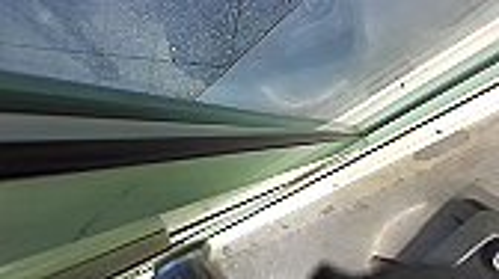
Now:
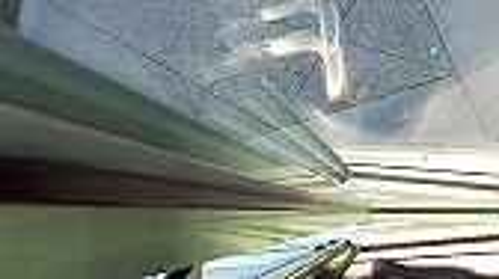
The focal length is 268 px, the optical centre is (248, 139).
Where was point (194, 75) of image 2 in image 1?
out of view
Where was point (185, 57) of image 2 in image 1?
out of view
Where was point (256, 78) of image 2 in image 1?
out of view
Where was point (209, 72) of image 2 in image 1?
out of view
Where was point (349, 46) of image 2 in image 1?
out of view
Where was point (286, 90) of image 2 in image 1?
out of view
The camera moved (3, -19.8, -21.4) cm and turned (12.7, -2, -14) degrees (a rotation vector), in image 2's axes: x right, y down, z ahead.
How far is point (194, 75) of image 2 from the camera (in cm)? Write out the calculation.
Same point in image 1: out of view, so can't triangulate
Estimated depth ≈ 135.9 cm
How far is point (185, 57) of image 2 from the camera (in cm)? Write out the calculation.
Same point in image 1: out of view, so can't triangulate
Estimated depth ≈ 136.3 cm
